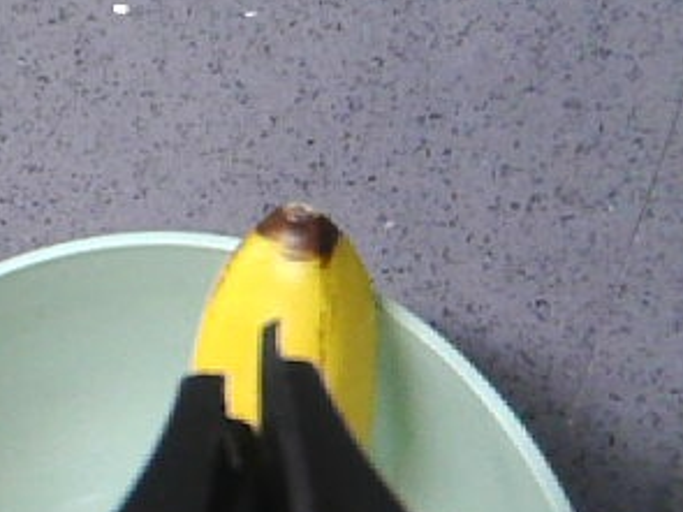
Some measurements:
<question>Do you see a banana anywhere? True or false?</question>
<answer>True.</answer>
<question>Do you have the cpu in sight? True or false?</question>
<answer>False.</answer>
<question>Which sits closer to the camera, point (59, 353) or point (619, 91), in this frame? Answer in a sentence.</question>
<answer>Point (59, 353) sits closer.</answer>
<question>How much is the distance from point (225, 492) to point (82, 480)? Tell me briefly.</question>
<answer>Around 23.2 centimetres, point to point.</answer>
